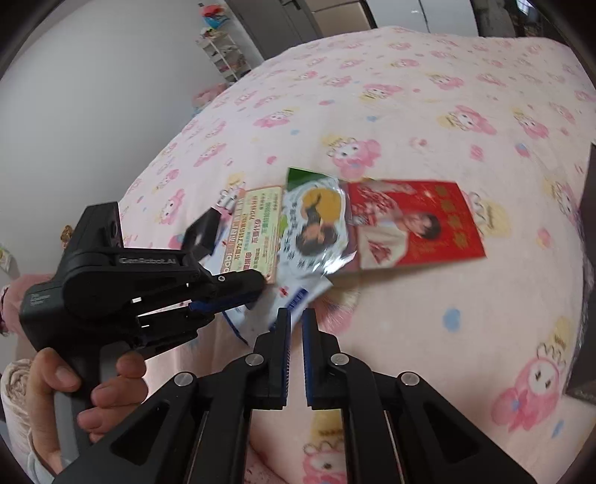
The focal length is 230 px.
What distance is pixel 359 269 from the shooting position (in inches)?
6.98

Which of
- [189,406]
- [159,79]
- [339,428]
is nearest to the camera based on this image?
[189,406]

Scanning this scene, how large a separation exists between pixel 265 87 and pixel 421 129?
0.58m

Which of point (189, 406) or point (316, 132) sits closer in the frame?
point (189, 406)

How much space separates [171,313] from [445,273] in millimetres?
223

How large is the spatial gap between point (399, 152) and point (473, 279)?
185 mm

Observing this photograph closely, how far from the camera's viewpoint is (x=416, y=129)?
0.26m

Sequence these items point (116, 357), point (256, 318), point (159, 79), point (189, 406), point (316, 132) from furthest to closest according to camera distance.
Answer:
point (159, 79), point (316, 132), point (256, 318), point (116, 357), point (189, 406)

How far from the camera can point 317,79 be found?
49.6cm

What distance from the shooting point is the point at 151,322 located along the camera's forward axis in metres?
0.14

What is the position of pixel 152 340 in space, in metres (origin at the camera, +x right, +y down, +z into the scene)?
(-0.105, 0.064, 0.137)

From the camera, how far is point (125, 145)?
1353mm

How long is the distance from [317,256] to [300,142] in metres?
0.23

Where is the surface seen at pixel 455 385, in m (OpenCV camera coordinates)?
(0.118, 0.097, 0.117)

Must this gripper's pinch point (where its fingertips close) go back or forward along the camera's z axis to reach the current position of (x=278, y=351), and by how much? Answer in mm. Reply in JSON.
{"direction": "back", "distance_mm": 43}

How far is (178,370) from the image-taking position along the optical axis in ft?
0.69

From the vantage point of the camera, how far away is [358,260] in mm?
180

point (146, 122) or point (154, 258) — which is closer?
point (154, 258)

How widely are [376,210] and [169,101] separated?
221.4 cm

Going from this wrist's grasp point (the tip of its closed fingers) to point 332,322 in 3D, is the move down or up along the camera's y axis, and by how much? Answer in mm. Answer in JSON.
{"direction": "down", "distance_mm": 21}

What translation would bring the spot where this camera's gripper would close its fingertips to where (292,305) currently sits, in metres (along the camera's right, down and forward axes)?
(-0.002, 0.003, 0.047)

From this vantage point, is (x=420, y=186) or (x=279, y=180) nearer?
(x=420, y=186)

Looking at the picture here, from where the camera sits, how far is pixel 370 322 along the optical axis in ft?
0.56

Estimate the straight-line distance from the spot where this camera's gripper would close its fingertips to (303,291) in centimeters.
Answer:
4.9

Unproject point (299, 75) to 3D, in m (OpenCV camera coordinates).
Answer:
(0.017, -0.584, 0.584)

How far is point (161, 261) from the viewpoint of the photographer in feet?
0.34

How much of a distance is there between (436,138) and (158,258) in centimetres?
33.0
